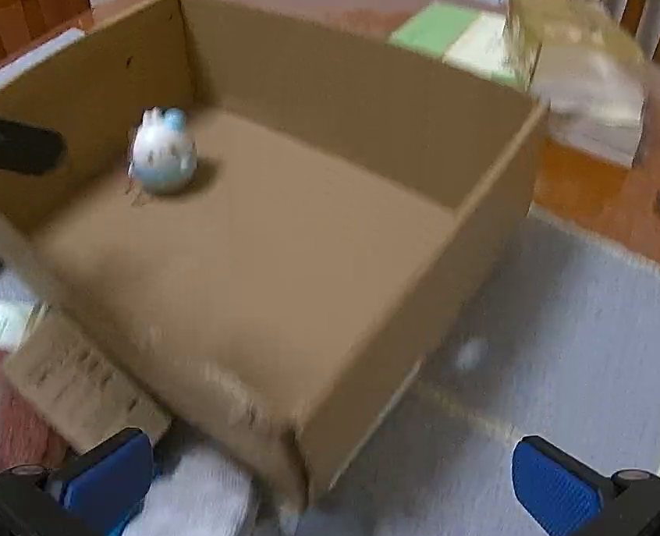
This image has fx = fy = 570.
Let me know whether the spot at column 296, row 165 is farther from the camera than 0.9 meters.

no

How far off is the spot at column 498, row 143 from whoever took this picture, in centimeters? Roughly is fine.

Maybe 31 centimeters.

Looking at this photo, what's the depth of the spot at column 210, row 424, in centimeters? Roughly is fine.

Depth: 21 centimeters.

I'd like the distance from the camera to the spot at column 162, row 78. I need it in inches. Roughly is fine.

17 inches.

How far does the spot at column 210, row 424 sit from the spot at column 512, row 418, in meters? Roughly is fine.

It's about 0.15 meters.

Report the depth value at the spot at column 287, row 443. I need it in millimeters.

Depth: 176 millimeters.

